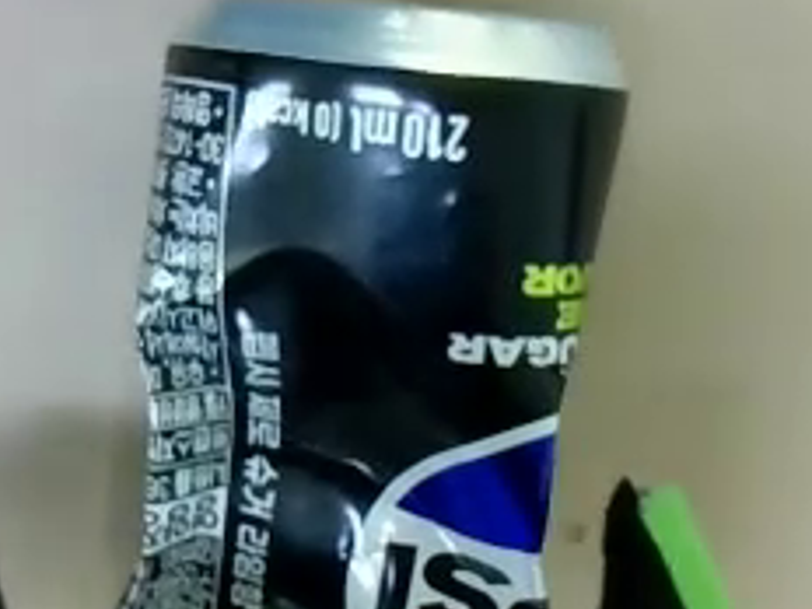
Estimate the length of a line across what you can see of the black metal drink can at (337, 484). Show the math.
True span ≈ 4.5 cm
Endpoints: (146, 460), (552, 511)
Span in the image = sqrt((552 - 146)^2 + (511 - 460)^2) = 409 px
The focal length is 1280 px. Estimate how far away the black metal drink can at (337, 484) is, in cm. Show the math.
Depth = focal length * true span / span in the image = 1280 * 4.5 / 409 = 14.1 cm
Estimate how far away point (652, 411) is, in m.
0.173
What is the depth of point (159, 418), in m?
0.142
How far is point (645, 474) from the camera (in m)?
0.175
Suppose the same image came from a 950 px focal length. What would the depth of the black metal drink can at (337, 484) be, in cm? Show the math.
Depth = focal length * true span / span in the image = 950 * 4.5 / 409 = 10.5 cm
